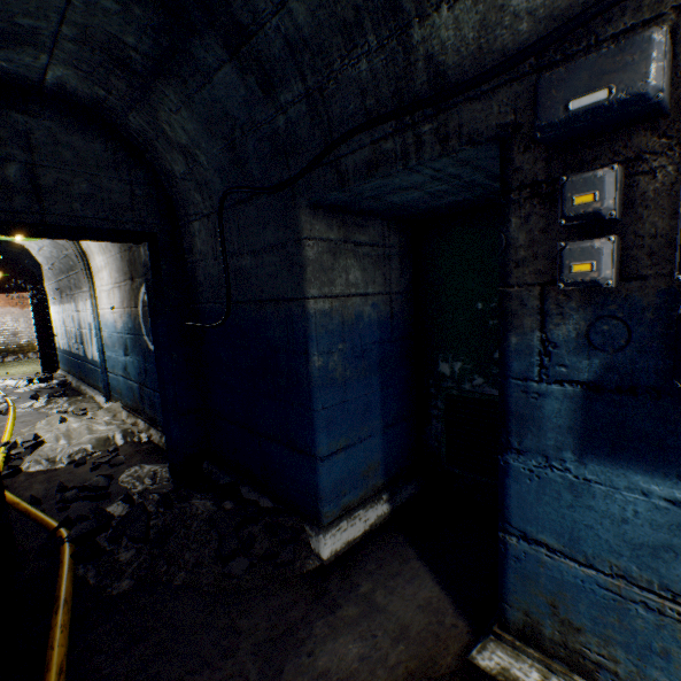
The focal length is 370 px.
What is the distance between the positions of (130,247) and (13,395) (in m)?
5.33

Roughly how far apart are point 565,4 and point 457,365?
77.4 inches

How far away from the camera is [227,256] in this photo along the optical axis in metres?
2.73

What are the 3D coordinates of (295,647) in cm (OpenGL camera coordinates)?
(-21, -142, -167)

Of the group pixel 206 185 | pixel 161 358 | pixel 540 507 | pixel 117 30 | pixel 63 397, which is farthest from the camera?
pixel 63 397

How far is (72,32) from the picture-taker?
202cm

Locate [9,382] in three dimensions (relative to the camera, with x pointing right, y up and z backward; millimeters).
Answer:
(-7354, -951, -8189)

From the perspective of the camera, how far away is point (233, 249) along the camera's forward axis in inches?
105

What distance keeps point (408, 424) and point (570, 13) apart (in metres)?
2.43

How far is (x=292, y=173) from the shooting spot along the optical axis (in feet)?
6.80

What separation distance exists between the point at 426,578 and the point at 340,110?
2470 mm

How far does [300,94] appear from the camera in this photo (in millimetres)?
1832

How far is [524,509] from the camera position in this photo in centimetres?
139

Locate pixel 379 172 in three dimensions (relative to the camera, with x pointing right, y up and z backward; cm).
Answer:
(18, 76, -168)

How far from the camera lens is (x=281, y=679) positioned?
1.53m

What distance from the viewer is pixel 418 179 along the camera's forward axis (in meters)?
1.76

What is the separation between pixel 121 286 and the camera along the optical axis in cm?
474

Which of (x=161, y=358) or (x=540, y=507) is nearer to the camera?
(x=540, y=507)

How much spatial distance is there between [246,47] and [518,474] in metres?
2.30

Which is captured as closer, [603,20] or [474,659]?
[603,20]

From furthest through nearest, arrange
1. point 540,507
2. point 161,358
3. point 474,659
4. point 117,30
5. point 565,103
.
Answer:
point 161,358
point 117,30
point 474,659
point 540,507
point 565,103

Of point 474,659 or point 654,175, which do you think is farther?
point 474,659

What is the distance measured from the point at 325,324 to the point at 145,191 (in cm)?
201
